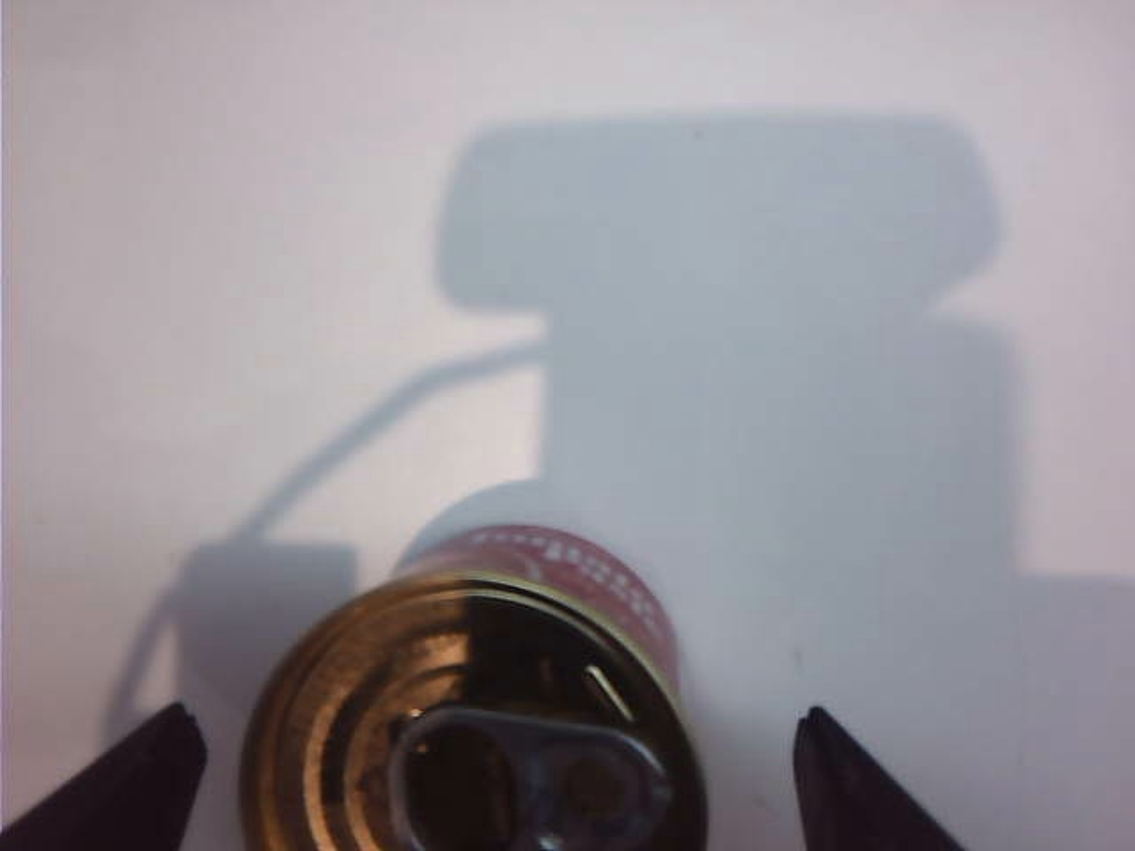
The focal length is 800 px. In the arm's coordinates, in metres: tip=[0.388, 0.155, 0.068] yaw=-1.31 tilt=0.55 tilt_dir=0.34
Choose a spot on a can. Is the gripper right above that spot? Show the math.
Can: at (486, 701)
Going straight down, the gripper lands at: (502, 736)
Gap right in the image ≈ -0.002 m
Gap up in the image ≈ 0.005 m
Image right, in the arm's axes = (cos(yaw), sin(yaw)) = (cos(-1.31), sin(-1.31)) = (0.258, -0.966)
Image up, in the arm's axes = (-sin(yaw), cos(yaw)) = (0.966, 0.258)
Move = gap right * image right + gap up * image up = -0.002 * (0.258, -0.966) + 0.005 * (0.966, 0.258) = (0.004, 0.003) m
Goal = tip + move = (0.388, 0.155) + (0.004, 0.003) = (0.392, 0.158) m
Length of the move = sqrt(0.004^2 + 0.003^2) = 0.005 m
Lined up (within 0.02 m)? 0.005 < 0.02, so yes
